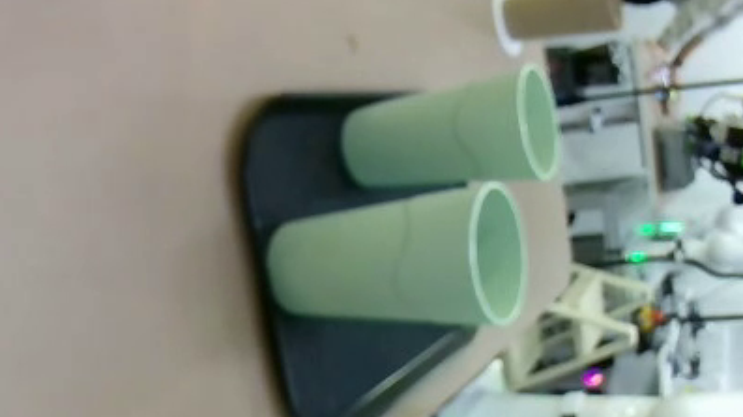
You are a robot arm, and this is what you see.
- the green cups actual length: 18 centimetres
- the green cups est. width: 7 centimetres
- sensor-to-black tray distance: 50 centimetres
